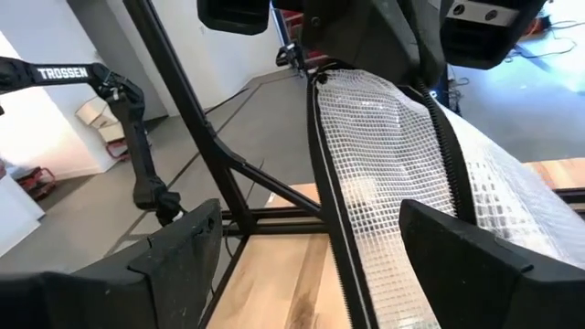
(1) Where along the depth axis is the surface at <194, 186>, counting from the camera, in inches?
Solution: 111.6 in
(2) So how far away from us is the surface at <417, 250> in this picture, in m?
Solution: 0.094 m
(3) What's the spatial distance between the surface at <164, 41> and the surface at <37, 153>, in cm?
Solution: 430.5 cm
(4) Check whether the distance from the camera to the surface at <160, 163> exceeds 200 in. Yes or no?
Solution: No
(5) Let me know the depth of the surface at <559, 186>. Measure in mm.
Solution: 561 mm
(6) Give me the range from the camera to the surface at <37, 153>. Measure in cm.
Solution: 365.8 cm
